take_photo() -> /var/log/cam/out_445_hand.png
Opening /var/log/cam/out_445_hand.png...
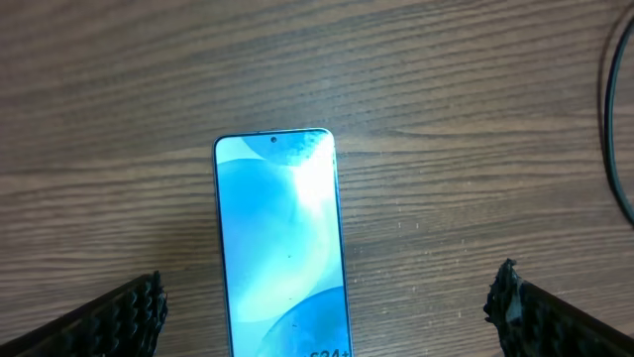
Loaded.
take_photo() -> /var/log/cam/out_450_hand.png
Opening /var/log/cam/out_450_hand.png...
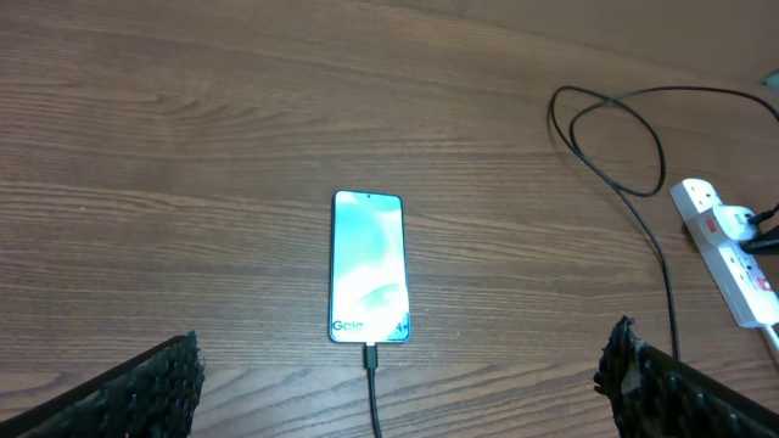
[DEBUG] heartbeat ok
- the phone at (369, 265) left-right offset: left: 0.8 in
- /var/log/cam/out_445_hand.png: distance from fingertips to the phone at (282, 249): 4.3 in
